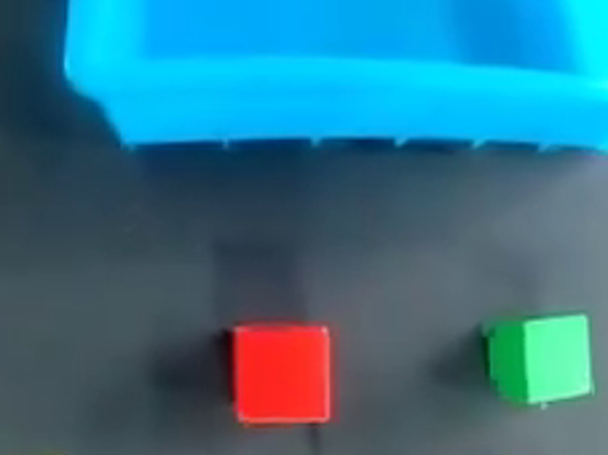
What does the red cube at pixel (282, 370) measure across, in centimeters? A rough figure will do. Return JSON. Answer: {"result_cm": 3}
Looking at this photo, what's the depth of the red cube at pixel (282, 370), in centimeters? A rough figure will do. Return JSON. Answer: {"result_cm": 18}
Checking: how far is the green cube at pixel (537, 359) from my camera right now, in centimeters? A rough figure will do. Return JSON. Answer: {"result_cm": 18}
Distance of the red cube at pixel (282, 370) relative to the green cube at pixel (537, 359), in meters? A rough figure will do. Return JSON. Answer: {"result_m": 0.09}
